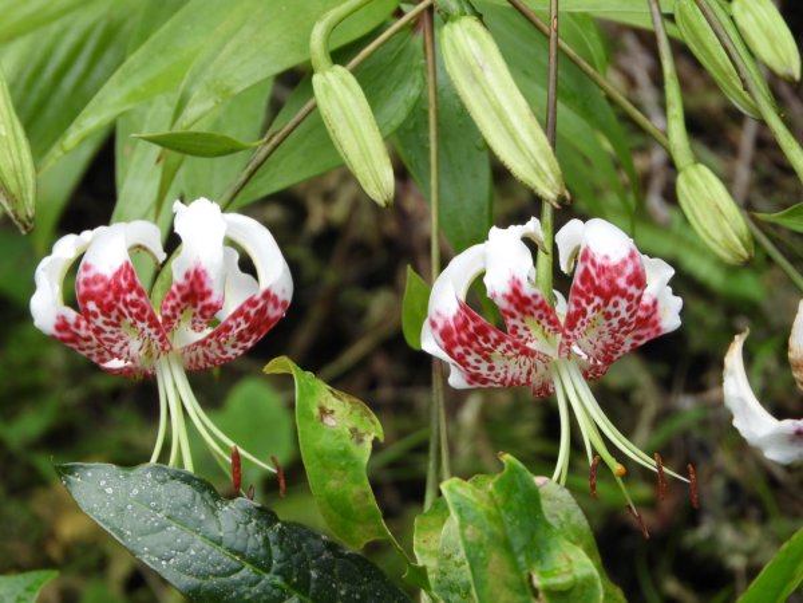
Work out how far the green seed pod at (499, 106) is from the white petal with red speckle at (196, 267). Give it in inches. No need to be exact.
3
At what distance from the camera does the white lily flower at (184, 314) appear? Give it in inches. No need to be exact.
20
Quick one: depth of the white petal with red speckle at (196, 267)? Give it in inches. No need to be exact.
19
